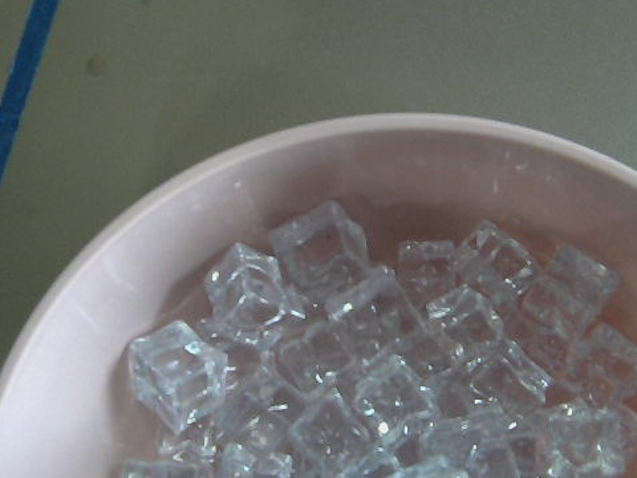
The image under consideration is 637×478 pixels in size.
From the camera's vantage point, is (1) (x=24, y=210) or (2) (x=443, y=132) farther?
(1) (x=24, y=210)

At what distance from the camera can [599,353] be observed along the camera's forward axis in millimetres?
185

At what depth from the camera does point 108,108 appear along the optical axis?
0.778ft

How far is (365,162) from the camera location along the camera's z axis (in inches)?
6.14

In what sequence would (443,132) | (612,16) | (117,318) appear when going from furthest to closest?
1. (612,16)
2. (117,318)
3. (443,132)

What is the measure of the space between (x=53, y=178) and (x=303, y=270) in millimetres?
115

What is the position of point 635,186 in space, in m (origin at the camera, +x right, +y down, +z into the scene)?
(0.068, -0.011, 0.131)

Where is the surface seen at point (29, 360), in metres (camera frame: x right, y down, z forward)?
(-0.067, 0.028, 0.142)

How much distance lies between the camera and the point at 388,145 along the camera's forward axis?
0.142 m

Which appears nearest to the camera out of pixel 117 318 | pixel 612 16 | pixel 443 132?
pixel 443 132

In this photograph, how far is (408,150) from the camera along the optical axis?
0.479ft

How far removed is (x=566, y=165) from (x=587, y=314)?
66 mm

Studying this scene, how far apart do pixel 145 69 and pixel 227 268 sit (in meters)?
0.094

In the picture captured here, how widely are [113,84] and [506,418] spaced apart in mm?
185

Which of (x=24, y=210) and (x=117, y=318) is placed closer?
(x=117, y=318)

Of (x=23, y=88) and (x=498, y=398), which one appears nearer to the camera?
(x=498, y=398)

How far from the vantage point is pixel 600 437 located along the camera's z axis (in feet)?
0.608

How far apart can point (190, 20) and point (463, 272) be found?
13.9 centimetres

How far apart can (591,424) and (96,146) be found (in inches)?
7.84

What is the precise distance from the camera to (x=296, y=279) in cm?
19.2

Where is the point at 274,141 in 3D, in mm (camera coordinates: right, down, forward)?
(-10, -21, 134)

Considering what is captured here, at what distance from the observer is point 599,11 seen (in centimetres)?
22.4

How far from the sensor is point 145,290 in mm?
174
